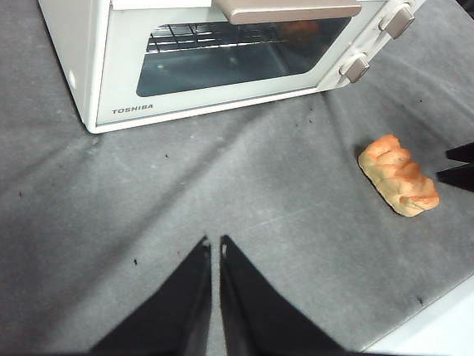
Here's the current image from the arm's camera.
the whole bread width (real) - 5.9 centimeters
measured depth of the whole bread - 46.3 centimeters
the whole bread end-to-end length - 10.4 centimeters
